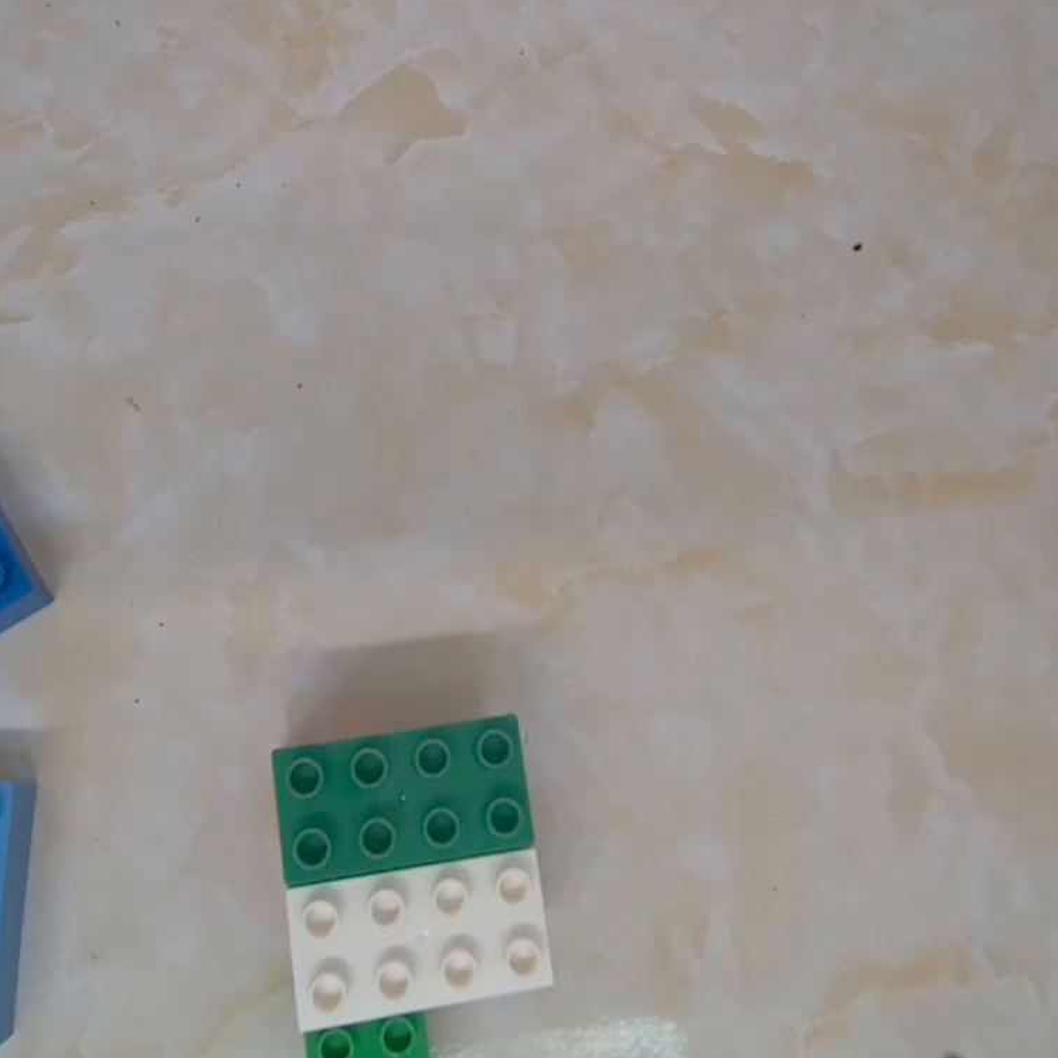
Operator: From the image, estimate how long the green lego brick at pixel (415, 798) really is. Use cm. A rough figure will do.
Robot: 6 cm.
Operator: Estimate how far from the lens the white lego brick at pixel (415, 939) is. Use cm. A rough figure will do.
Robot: 24 cm.
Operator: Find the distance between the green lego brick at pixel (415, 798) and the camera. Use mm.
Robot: 245 mm.
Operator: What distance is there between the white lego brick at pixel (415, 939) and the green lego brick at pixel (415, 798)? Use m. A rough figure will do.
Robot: 0.03 m.
